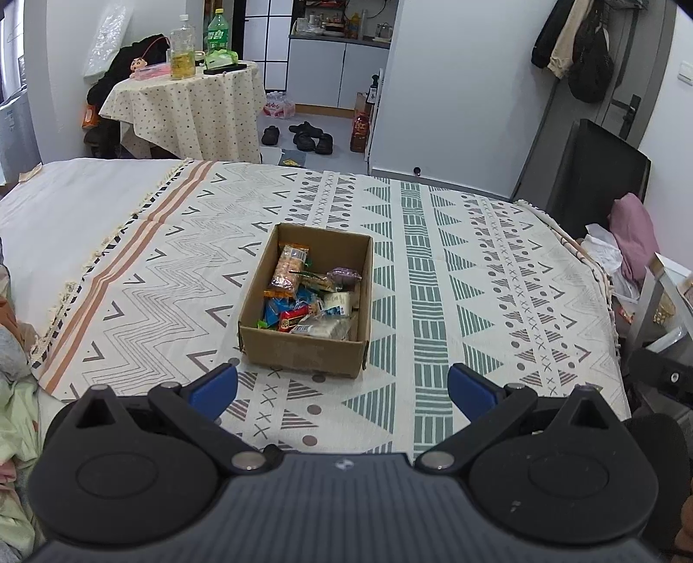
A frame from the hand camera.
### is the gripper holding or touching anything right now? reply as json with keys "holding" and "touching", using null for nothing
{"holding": null, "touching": null}

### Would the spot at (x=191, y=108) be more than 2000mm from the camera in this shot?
No

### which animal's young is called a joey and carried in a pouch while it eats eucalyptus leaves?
the koala

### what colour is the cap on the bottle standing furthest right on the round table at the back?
the cap is green.

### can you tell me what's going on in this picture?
a black two-fingered gripper with blue pads is open over a patterned cover with a box of packaged items on it, and a cluttered room with a round table and shoes on the floor is behind.

